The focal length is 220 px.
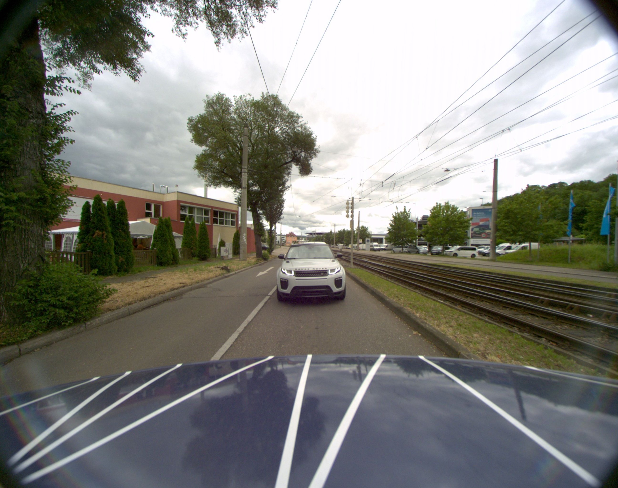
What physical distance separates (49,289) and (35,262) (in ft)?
1.81

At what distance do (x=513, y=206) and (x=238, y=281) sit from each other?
26.6m

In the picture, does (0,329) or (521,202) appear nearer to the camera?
(0,329)

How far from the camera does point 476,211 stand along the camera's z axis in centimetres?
5190

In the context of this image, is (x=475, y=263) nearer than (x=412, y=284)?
No

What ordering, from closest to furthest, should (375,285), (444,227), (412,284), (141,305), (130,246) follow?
(141,305) → (375,285) → (412,284) → (130,246) → (444,227)

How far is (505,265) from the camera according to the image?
20.4 meters

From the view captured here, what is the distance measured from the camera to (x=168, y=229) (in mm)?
14000

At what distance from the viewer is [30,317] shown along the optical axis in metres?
3.59

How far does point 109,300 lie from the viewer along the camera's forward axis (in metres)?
4.68

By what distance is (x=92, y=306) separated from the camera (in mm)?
4305

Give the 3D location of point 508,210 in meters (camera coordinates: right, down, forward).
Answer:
(20.00, -3.67, 21.90)

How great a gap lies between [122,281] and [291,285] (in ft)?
28.8

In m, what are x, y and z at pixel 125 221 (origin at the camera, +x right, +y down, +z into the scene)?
(-8.89, -1.22, 10.44)

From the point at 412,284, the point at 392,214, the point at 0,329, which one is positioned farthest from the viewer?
the point at 392,214

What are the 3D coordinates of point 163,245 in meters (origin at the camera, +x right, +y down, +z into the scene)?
(-8.92, -0.07, 13.23)

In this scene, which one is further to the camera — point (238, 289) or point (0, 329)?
point (238, 289)

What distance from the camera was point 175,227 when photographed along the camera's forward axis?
23.0 meters

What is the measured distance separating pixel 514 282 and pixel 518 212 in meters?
15.8

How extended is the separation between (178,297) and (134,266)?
6.17 m

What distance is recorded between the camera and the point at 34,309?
364 cm

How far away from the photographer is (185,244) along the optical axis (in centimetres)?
1649

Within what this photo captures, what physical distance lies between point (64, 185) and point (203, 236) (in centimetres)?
1490
